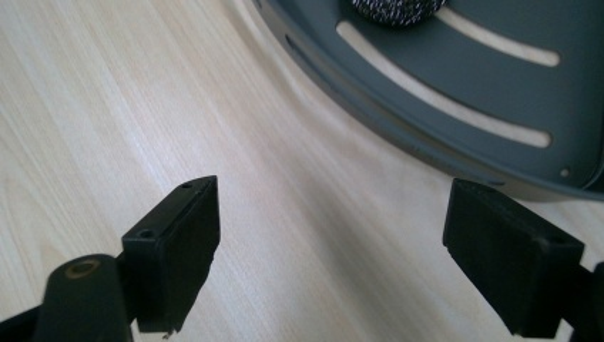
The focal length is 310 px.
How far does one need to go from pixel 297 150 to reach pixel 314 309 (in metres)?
0.079

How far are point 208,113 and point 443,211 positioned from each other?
0.129m

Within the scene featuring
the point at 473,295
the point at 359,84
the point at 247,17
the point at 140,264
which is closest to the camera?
the point at 140,264

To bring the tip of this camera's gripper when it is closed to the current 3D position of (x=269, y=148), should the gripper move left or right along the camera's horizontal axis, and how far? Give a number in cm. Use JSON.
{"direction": "left", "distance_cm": 2.5}

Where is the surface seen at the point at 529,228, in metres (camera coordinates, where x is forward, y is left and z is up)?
(0.066, -0.049, -0.013)

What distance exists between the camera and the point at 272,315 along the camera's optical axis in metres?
0.152

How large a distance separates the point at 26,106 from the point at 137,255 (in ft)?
0.564

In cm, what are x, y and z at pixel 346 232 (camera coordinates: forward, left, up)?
(15.2, -2.2, -3.1)

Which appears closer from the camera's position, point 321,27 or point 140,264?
point 140,264

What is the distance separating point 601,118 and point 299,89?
0.145 meters

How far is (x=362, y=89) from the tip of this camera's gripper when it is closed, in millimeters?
42

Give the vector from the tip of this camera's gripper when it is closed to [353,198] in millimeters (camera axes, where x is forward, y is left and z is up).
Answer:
(41, -17, -7)

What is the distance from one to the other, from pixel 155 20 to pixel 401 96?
0.456 feet

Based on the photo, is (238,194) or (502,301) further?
(238,194)

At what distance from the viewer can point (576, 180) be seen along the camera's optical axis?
5.75 inches

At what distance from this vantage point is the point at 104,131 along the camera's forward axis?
0.168 meters

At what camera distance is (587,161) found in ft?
0.479

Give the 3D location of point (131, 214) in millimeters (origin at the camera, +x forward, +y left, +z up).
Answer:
(163, 89, -23)

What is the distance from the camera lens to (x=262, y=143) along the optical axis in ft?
0.523

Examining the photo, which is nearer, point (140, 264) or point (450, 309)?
point (140, 264)

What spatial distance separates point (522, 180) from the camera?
10.4 cm

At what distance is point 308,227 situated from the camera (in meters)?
0.154

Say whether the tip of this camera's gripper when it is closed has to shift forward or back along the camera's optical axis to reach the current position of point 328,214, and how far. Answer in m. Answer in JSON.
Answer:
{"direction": "forward", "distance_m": 0.041}

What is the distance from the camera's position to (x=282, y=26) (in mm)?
140

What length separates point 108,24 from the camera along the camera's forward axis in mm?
172

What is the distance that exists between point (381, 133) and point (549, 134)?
81 mm

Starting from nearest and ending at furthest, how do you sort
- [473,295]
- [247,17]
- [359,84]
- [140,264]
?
[140,264], [359,84], [473,295], [247,17]
